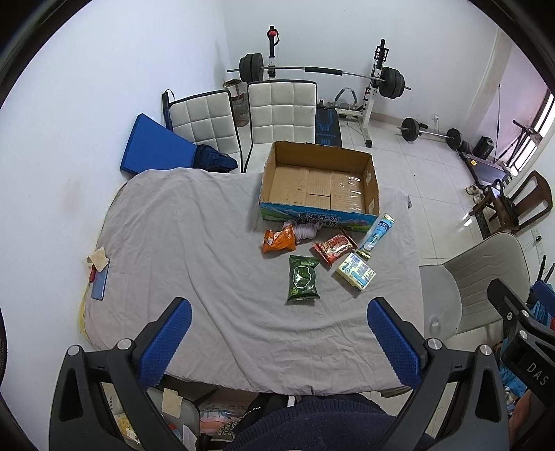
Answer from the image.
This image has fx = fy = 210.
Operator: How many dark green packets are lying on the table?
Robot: There is one dark green packet on the table.
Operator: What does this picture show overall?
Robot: A wide-angle view shows a cloth-covered table with an open cardboard box and several small colourful packets, with black and blue grippers in front and chairs and weightlifting gear behind.
Operator: If I'm looking through this camera, how far away is the long blue tube packet at (376, 236)?
Robot: roughly 57.8 cm
Operator: Find the distance between the blue mat at (156, 147) and the camera.
Robot: roughly 74.3 cm
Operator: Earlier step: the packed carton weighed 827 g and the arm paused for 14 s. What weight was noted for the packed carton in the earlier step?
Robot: 827 g
Operator: Depth of the red packet at (335, 246) from the viewer?
Robot: roughly 55.8 cm
Operator: What distance is the green packet at (302, 279) from the camera at?
Robot: roughly 50.6 cm
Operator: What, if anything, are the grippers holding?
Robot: The grippers are not holding anything.
